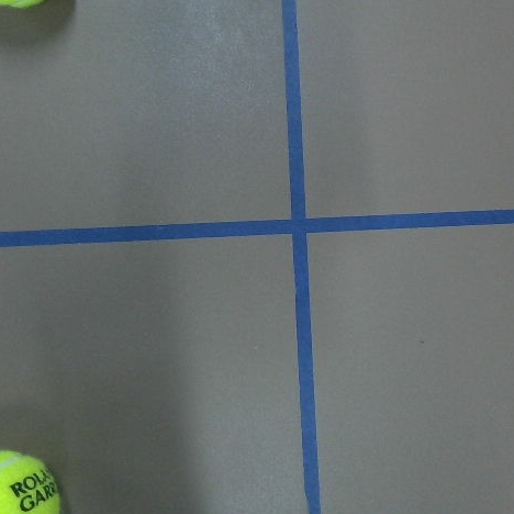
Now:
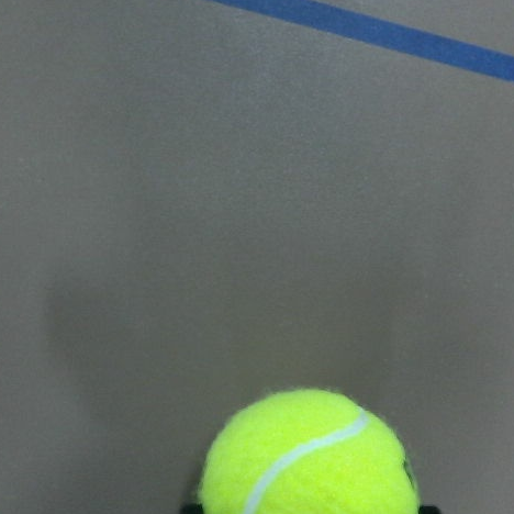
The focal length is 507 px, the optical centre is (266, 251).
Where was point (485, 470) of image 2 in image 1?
[126, 475]
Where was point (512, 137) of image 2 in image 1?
[87, 274]
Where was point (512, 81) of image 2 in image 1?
[78, 242]
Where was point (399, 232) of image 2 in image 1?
[33, 349]
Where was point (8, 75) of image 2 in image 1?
out of view
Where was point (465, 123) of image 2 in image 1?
[55, 275]
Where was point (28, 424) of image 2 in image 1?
out of view
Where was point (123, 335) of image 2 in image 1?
out of view
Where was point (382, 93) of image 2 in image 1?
[1, 273]
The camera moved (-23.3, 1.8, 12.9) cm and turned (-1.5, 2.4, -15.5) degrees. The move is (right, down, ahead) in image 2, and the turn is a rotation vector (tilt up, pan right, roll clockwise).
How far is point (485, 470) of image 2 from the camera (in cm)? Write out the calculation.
Same point in image 1: (126, 475)
Lens distortion: small
With the camera's turn undone = (126, 475) rotated by (1.5, -2.4, 15.5) degrees = (51, 414)
Shift in x = 51 - 485 = -434 px
Pixels from centre = 51 - 266 = -215 px
Depth = (focal length × move right - pixels from centre × move ahead) / shift = (507 × (-23.3) - (-215) × 12.9) / (-434) = (-11813.1 - (-2773.5)) / (-434) = -9039.6 / (-434) = 20.8 cm
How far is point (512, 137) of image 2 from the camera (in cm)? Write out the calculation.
Same point in image 1: (87, 274)
Lens distortion: small
With the camera's turn undone = (87, 274) rotated by (1.5, -2.4, 15.5) degrees = (65, 209)
Shift in x = 65 - 512 = -447 px
Pixels from centre = 65 - 266 = -201 px
Depth = (focal length × move right - pixels from centre × move ahead) / shift = (507 × (-23.3) - (-201) × 12.9) / (-447) = (-11813.1 - (-2592.9)) / (-447) = -9220.2 / (-447) = 20.6 cm
